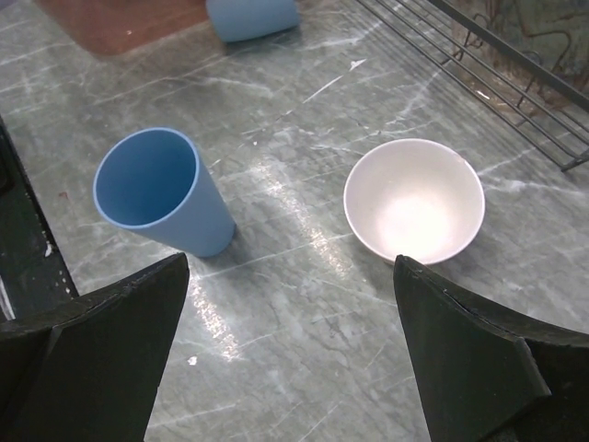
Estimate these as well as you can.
On screen, must the white bowl at <414, 197> move down or up to reach the light-blue cup at <237, 20>? Answer: Up.
Which side should the white bowl at <414, 197> be moved toward, right or left in this photo, to come in line with the gripper? Answer: Left.
Please indicate whether the light-blue cup at <237, 20> is to the right or left of the gripper jaws in the image. Answer: Left.
